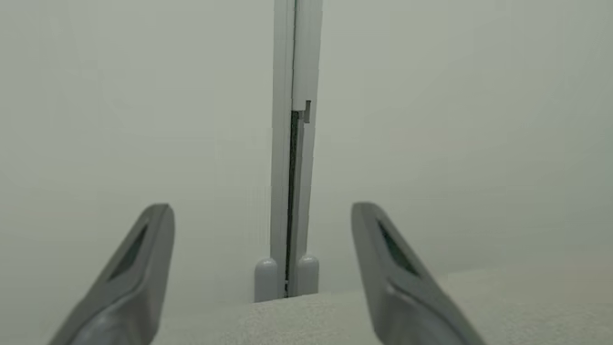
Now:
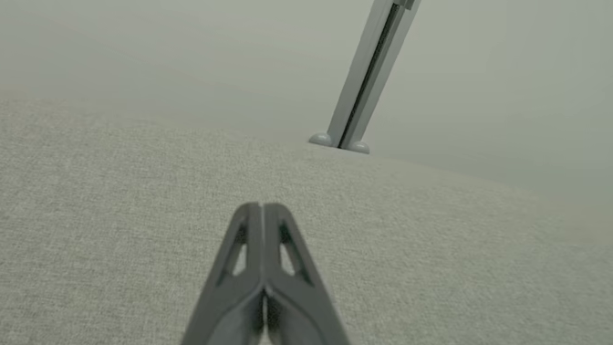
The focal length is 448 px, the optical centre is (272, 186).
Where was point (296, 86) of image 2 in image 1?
[224, 224]
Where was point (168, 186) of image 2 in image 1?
out of view
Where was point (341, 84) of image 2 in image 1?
[267, 208]
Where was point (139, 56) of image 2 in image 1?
[51, 247]
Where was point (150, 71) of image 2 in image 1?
[67, 258]
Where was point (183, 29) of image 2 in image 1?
[90, 207]
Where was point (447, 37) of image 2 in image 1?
[353, 136]
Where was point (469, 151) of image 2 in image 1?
[414, 230]
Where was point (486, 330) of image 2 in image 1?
out of view
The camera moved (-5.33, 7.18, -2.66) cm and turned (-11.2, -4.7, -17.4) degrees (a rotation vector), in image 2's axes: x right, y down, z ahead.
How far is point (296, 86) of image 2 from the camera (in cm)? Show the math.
In image 1: (224, 224)
Lens distortion: small
Without the rotation = (224, 224) rotated by (11.2, 4.7, 17.4) degrees = (264, 127)
Disparity in y = 127 - 86 = 41 px
Pixels from centre = 127 - 186 = -59 px
Depth = (focal length * move down - pixels from centre * move ahead) / disparity = (448 * 7.18 - (-59) * (-2.66)) / 41 = (3216.64 - 156.94) / 41 = 3059.7 / 41 = 74.6 cm
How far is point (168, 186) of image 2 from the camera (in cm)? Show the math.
In image 1: out of view, so can't triangulate
Depth by eye ~ 30.1 cm
